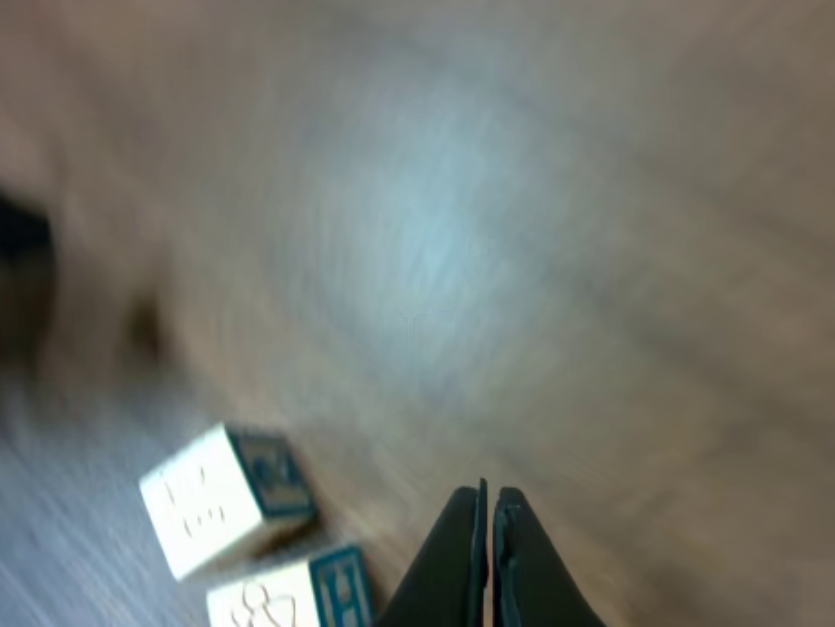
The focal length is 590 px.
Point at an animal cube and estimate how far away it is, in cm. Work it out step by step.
Pixel: (227, 491)
Opposite edges: (197, 439), (249, 549)
Size in pixels = sqrt((249 - 197)^2 + (549 - 439)^2) = 122 px
True size: about 3.4 cm
Distance = focal length * true size / size in pixels = 590 * 3.4 / 122 = 16.4 cm
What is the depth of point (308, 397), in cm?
19.2
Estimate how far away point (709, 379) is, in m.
0.17
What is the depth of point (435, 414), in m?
0.18
